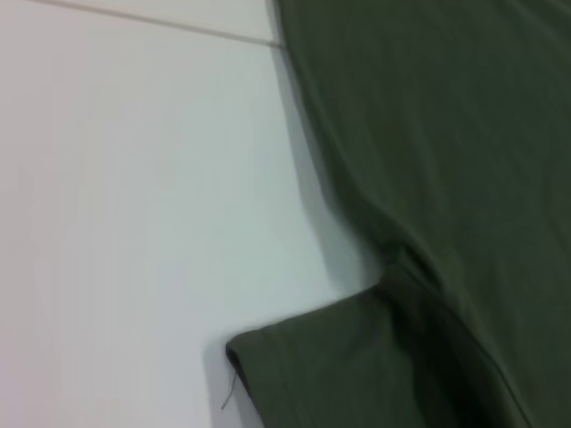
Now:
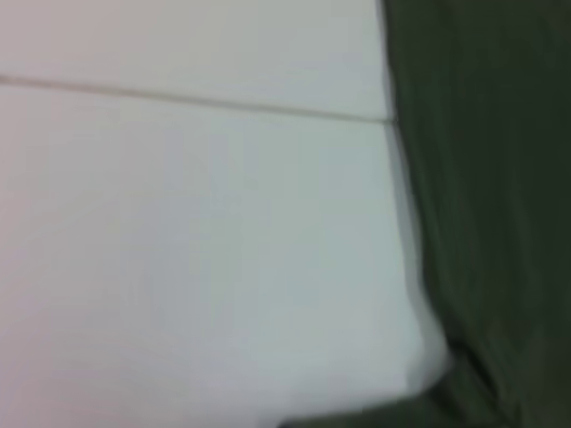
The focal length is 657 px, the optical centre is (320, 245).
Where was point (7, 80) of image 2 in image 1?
out of view
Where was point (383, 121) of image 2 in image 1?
[270, 44]
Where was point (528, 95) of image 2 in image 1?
[421, 36]
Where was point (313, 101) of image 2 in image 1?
[190, 16]
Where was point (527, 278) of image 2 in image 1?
[435, 205]
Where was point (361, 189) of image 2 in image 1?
[250, 108]
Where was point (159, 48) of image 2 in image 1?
out of view
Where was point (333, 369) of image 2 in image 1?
[223, 293]
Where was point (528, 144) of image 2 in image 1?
[425, 80]
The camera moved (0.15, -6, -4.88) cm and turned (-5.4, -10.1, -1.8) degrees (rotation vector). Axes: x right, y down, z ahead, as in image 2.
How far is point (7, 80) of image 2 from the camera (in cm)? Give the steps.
Match in image 1: out of view, so can't triangulate
Depth ≈ 30.8 cm
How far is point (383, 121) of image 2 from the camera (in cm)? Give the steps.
Match in image 1: (270, 44)
Lens distortion: small
Corrected for the turn = (270, 44) rotated by (5.4, 10.1, 1.8) degrees = (394, -26)
Parallax in y = -26 - 121 = -147 px
Pixels from centre = -26 - 245 = -271 px
Depth = (focal length * move down - pixels from centre * move ahead) / parallax = (657 * (-6) - (-271) * (-4.88)) / (-147) = (-3942 - 1322.48) / (-147) = -5264.48 / (-147) = 35.8 cm
